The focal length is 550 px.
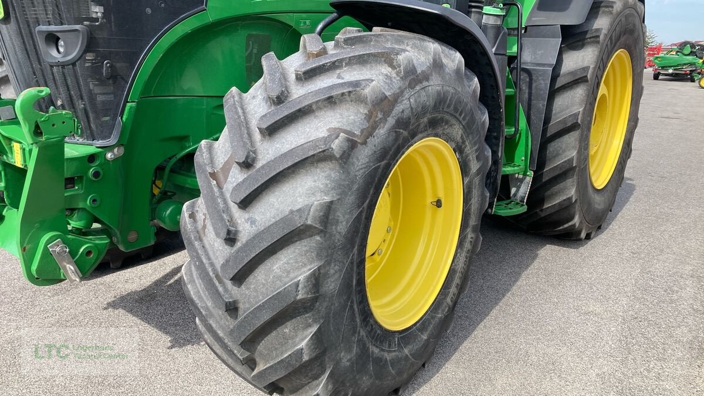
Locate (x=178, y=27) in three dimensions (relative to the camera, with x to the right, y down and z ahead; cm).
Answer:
(-63, -62, 200)

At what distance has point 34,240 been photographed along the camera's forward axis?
188 cm

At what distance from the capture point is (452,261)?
7.44 ft

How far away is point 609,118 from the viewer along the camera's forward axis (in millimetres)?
3898

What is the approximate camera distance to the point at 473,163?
83.9 inches

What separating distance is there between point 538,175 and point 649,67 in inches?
883

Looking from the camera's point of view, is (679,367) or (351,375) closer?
(351,375)

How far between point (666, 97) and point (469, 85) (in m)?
12.4

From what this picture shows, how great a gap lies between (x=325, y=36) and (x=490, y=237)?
185 centimetres

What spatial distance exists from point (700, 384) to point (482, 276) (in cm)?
113

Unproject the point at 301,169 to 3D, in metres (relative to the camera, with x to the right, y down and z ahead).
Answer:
(-0.14, -0.08, 1.49)

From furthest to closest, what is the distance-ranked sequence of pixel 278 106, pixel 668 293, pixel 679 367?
1. pixel 668 293
2. pixel 679 367
3. pixel 278 106

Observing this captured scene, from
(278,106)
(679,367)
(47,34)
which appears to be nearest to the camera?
(278,106)

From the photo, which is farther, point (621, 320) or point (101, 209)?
point (621, 320)

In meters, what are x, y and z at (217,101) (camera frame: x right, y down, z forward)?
(-0.55, -0.40, 2.27)

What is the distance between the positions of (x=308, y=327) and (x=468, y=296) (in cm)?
147

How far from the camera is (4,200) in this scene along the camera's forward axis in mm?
2150

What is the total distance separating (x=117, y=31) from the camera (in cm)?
194

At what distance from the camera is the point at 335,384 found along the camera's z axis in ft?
5.51

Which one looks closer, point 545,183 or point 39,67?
point 39,67

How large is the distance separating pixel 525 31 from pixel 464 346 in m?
1.81

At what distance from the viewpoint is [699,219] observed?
13.5 feet

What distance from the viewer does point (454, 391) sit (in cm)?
213
